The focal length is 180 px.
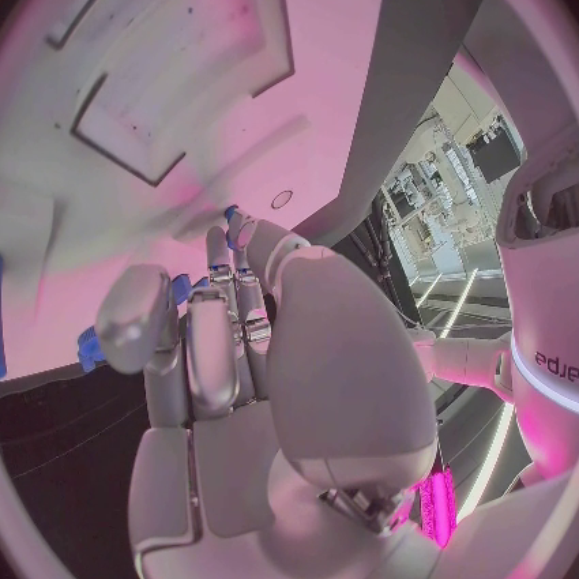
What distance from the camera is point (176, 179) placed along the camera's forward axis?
0.081 m

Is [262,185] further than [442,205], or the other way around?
[442,205]

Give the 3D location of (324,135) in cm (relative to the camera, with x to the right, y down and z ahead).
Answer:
(2.7, -9.5, 12.1)

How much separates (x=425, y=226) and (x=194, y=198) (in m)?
3.636

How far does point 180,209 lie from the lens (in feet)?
0.327

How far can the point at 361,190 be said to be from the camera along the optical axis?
295 millimetres

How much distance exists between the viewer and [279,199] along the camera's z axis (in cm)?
16.2

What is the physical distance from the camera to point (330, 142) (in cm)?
13.1

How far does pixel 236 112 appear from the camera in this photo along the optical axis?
0.068 m

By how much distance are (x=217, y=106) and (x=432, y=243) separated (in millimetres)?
3719

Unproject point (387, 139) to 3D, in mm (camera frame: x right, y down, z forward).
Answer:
(123, -150, 181)

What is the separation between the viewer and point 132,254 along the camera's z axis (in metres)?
0.099

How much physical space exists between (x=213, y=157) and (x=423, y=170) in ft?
12.162

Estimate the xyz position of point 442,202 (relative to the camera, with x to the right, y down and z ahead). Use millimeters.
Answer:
(2598, -1185, 2350)

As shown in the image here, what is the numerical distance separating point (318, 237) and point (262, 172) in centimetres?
30.3

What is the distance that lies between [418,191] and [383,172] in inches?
135.18

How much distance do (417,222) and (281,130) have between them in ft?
11.558

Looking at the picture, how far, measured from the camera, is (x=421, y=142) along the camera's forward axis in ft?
5.639

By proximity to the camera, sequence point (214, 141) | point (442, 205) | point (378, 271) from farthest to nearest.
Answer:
point (442, 205) > point (378, 271) > point (214, 141)

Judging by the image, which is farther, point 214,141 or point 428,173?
point 428,173

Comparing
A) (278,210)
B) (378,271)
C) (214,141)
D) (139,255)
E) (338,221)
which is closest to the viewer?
(214,141)

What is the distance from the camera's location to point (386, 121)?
0.145 meters

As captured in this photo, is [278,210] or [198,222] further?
[278,210]
